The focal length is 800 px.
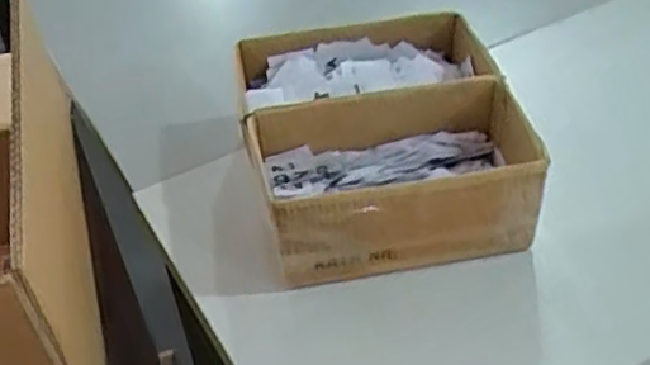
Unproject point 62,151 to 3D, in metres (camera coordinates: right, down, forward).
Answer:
(-0.230, -0.027, 0.699)

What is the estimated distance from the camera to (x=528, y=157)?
46.9 centimetres

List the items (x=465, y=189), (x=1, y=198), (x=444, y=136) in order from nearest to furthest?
1. (x=465, y=189)
2. (x=444, y=136)
3. (x=1, y=198)

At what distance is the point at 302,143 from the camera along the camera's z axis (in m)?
0.521

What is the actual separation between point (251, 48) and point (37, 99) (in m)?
0.193

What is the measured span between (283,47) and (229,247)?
5.83 inches

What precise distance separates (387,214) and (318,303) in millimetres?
73

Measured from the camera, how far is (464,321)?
1.532 feet

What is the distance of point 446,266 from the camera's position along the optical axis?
19.62 inches

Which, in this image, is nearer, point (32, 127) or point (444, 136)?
point (444, 136)

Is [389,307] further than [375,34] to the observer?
No

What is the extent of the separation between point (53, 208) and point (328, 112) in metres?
0.376

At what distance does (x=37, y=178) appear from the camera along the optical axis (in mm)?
729

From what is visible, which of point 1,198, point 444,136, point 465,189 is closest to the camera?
point 465,189

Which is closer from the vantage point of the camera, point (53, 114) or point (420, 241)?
point (420, 241)

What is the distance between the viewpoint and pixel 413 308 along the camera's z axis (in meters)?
0.479

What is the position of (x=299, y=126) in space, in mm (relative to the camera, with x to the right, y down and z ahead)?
(-16, -36, 513)

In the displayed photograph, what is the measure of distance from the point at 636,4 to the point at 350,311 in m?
0.418

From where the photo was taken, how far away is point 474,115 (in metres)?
0.535

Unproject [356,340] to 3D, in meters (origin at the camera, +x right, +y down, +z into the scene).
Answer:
(0.019, 0.092, 0.472)

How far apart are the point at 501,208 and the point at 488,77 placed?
0.320 feet

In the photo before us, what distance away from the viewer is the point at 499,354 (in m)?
0.451

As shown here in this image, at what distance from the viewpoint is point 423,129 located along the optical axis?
21.04 inches
